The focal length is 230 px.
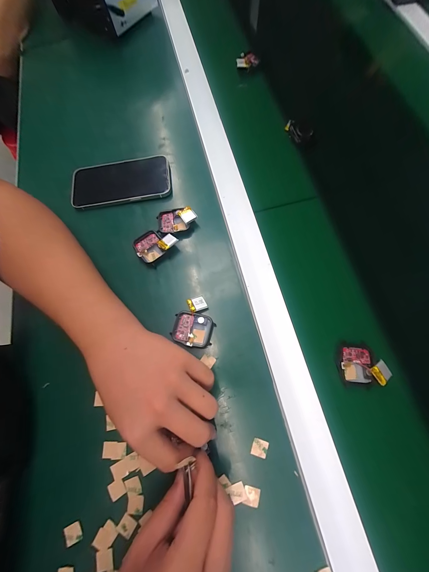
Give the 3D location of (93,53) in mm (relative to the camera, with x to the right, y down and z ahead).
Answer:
(-266, -509, 505)

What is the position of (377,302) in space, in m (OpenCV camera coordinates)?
(0.453, 0.047, 0.639)

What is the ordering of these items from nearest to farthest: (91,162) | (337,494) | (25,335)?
(25,335) < (91,162) < (337,494)

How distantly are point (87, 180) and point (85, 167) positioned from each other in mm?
28

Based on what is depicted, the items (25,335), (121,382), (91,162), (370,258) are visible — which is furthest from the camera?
(370,258)

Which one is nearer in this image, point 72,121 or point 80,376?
point 80,376

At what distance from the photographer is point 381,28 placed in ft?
2.57

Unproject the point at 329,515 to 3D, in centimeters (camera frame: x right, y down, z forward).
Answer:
(19.4, 38.5, 38.7)

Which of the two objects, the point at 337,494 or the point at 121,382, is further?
the point at 337,494

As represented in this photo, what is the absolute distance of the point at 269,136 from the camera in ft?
1.87

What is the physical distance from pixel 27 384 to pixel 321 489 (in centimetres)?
50.5

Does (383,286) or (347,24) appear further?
(347,24)

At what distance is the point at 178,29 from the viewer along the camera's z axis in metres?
0.54

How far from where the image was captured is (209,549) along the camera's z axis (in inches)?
6.31

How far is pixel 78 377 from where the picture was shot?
283mm

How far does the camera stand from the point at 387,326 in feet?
2.06

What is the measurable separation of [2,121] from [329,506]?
1411 mm

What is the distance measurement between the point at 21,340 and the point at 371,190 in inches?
27.31

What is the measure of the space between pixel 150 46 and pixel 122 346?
0.60 meters

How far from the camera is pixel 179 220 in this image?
0.32 meters

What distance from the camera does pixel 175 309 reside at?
280 mm

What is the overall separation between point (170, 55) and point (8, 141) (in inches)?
31.67

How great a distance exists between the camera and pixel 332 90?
1010 mm
